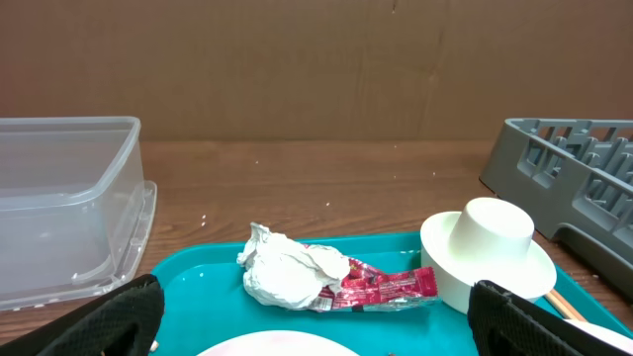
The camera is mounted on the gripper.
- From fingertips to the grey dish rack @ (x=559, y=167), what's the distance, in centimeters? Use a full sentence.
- The grey dish rack @ (x=559, y=167) is located 44.0 cm from the end effector's fingertips.
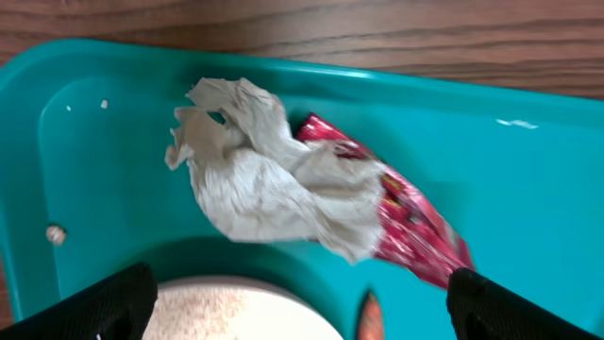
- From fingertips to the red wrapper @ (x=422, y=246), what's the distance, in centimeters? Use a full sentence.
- The red wrapper @ (x=422, y=246) is located 9.3 cm from the end effector's fingertips.
